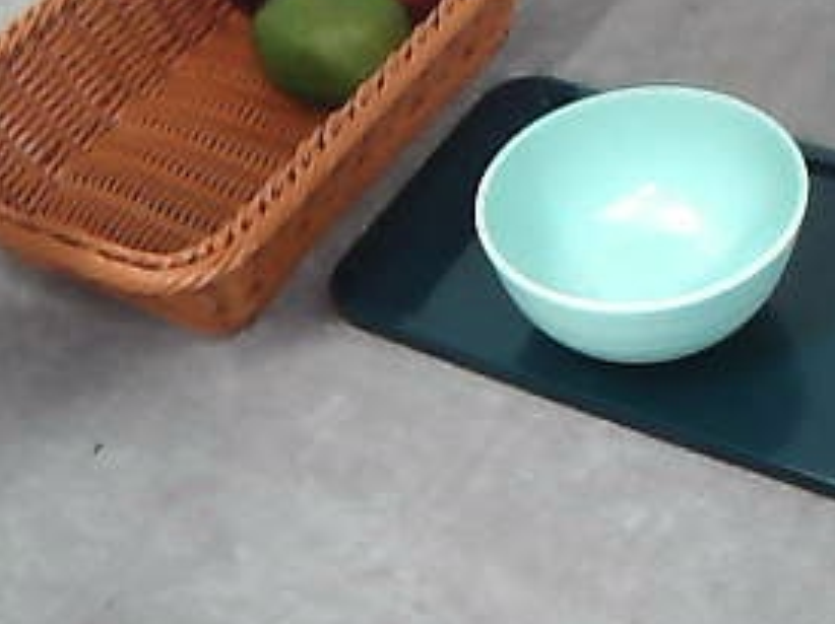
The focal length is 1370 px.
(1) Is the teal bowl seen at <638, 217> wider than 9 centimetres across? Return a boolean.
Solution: true
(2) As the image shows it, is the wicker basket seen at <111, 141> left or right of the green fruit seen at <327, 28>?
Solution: left
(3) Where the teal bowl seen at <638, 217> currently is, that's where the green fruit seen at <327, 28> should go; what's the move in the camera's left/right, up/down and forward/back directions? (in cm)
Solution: 12.8 centimetres right, 9.0 centimetres down and 4.5 centimetres back
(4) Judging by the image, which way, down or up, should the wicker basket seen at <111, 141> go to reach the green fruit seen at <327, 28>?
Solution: up
